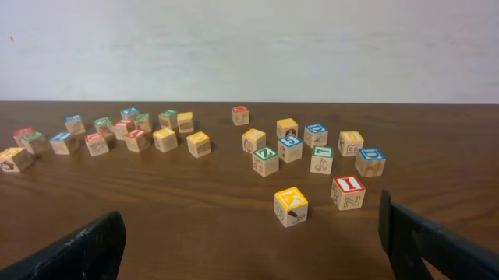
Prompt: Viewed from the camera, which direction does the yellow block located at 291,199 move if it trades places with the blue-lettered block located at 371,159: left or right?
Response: right

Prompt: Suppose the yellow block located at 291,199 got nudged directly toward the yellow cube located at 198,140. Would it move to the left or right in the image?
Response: left

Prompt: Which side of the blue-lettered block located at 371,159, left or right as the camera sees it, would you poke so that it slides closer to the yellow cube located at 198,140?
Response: right

